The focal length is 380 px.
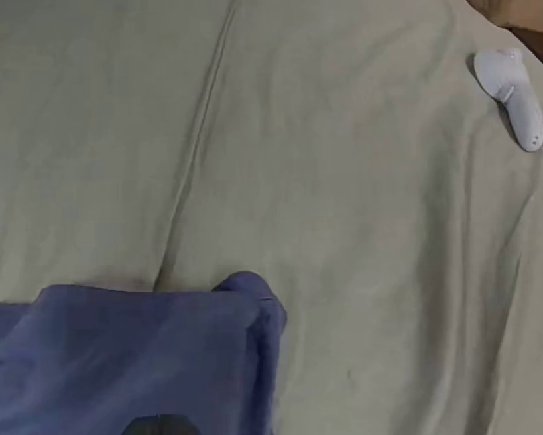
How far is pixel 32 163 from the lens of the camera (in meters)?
0.31

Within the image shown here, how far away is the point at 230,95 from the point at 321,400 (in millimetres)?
272

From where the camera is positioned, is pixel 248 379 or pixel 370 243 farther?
pixel 370 243

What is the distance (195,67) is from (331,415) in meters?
0.34

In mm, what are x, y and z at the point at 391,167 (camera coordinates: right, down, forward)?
(99, -41, 304)

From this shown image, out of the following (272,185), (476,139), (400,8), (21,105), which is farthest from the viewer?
(400,8)

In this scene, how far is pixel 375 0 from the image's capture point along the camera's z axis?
472mm

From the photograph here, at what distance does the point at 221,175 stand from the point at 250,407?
176mm

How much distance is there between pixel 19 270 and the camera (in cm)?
24.6

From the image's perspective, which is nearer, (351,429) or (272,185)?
(351,429)

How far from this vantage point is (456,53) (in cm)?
40.7

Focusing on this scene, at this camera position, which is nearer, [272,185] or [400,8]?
[272,185]

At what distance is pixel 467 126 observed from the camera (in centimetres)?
33.5

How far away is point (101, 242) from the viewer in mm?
261

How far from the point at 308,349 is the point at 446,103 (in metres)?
0.28

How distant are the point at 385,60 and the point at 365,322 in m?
0.29

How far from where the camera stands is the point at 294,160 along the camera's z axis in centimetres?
30.5

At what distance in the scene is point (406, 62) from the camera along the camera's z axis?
0.39m

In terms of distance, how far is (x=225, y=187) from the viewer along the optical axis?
0.29 meters

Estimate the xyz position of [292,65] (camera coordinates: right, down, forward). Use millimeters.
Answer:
(28, -156, 377)

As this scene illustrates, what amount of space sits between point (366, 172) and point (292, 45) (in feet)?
0.61

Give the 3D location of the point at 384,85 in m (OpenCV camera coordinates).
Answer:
(0.118, -0.130, 0.362)

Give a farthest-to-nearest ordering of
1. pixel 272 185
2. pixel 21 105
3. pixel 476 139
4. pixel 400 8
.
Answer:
pixel 400 8, pixel 21 105, pixel 476 139, pixel 272 185
